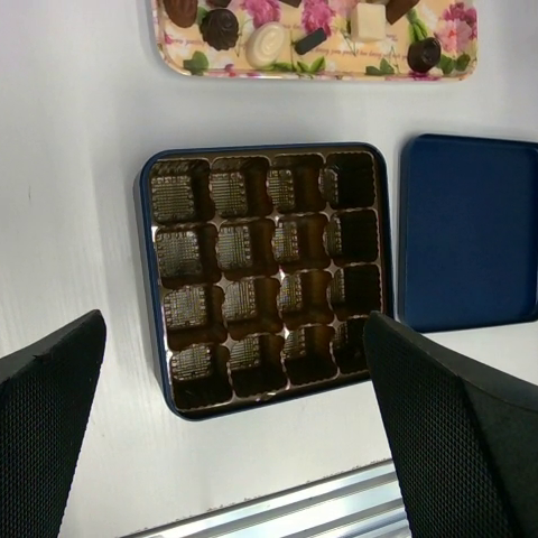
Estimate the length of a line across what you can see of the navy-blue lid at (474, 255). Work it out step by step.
Actual size: about 18.6 cm
Edges: (473, 326), (477, 139)
Apparent size = sqrt((477 - 473)^2 + (326 - 139)^2) = 187 px
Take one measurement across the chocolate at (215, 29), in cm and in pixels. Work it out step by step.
Actual size: about 2.8 cm
Edges: (201, 29), (238, 29)
Apparent size = 238 - 201 = 37 px
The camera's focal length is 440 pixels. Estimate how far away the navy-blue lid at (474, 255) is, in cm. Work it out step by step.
Depth = focal length * actual size / apparent size = 440 * 18.6 / 187 = 43.8 cm
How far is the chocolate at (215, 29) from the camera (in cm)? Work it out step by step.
Depth = focal length * actual size / apparent size = 440 * 2.8 / 37 = 33.3 cm
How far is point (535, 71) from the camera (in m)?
0.45
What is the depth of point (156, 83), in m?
0.33
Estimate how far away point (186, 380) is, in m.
0.34
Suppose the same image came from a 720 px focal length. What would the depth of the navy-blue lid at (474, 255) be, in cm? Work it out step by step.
Depth = focal length * actual size / apparent size = 720 * 18.6 / 187 = 71.6 cm
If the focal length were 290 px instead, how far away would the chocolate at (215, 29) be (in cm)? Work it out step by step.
Depth = focal length * actual size / apparent size = 290 * 2.8 / 37 = 21.9 cm
